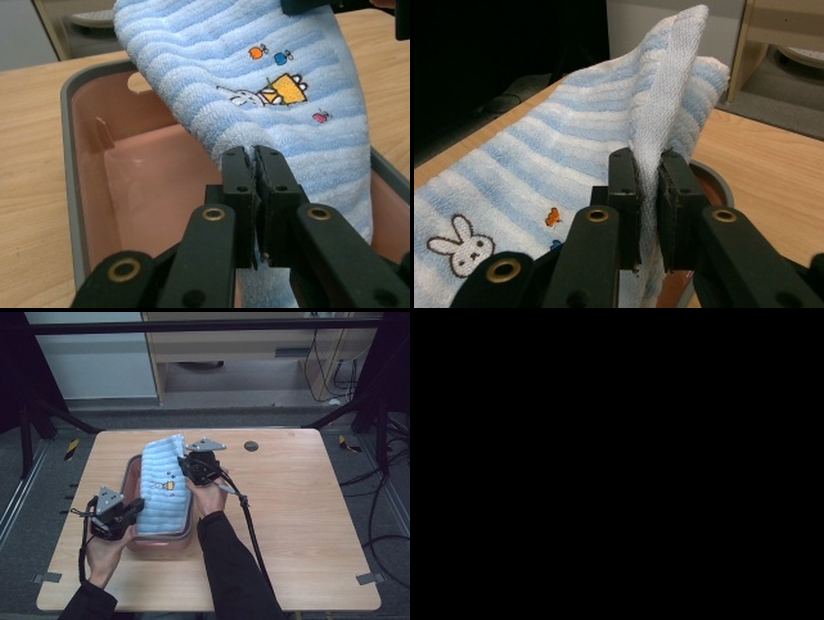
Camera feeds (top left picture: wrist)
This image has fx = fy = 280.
Looking through the camera, the tray near <117, 167> is about 29.0 centimetres away.
From the camera, pixel <246, 17> is more distant than pixel <342, 167> by 3.3 centimetres.
Seen from the camera, of the towel near <271, 83> and pixel <55, 120> the further one is pixel <55, 120>.
Pixel <45, 24> appears at a camera distance of 119.5 centimetres.
The towel near <271, 83> and pixel <45, 24> sit about 133.7 centimetres from each other.
The scene depth at pixel <373, 107> is 35.6 centimetres.
Seen from the camera, pixel <237, 85> lies at a depth of 17.1 centimetres.
From the viewpoint of this photo, pixel <166, 181> is 27.7 centimetres away.
